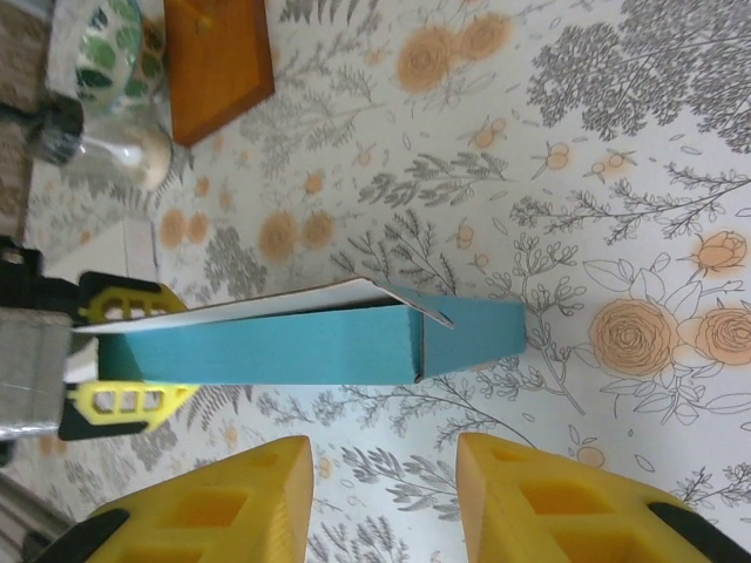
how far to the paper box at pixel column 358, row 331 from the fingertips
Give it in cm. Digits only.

7

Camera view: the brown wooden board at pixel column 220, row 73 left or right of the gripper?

left

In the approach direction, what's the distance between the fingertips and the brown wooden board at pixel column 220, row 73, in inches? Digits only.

15

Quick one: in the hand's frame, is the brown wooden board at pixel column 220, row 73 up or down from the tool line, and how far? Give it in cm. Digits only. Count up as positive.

7

